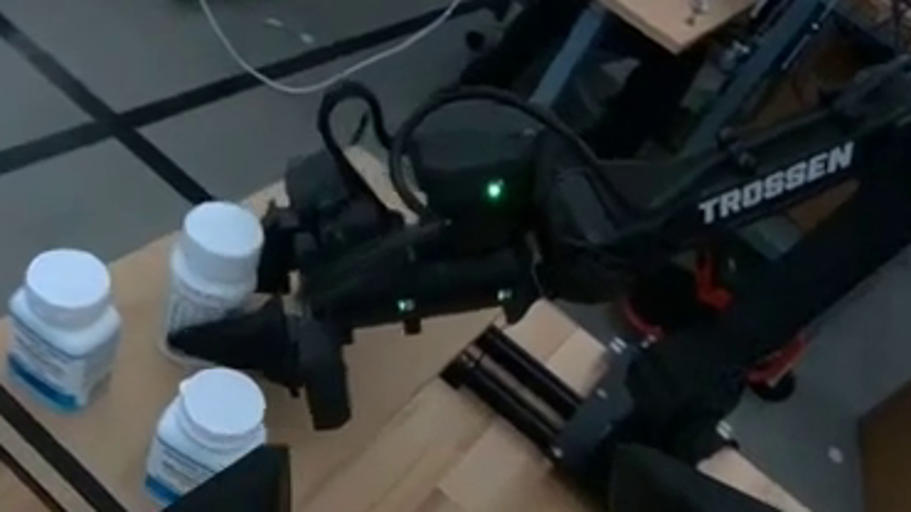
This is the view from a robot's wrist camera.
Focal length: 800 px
### Reading the image from right to left, which do you come to first, the white bottle at (215, 257) or the white-capped medicine bottle at (62, 304)?
the white bottle

### Viewing this image upside down (turned, not mirrored), which side of the white bottle at (215, 257) is the white-capped medicine bottle at (62, 304) on, left or right?
right

